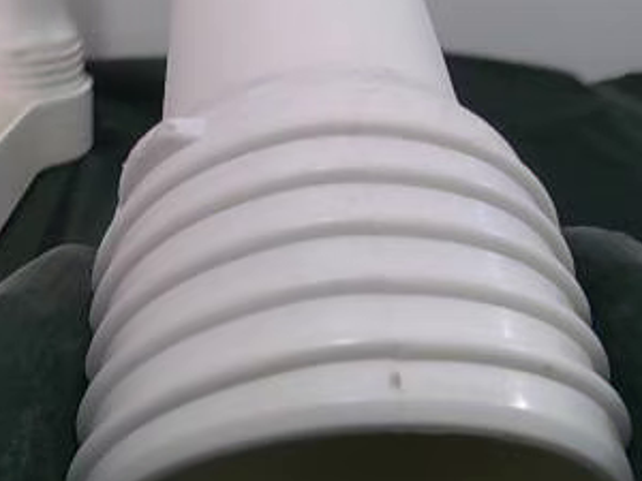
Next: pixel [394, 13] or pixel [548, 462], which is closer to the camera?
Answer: Pixel [548, 462], I think.
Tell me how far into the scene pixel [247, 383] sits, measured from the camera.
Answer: Roughly 0.059m from the viewpoint.
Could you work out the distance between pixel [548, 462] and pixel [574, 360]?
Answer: It's about 0.009m.
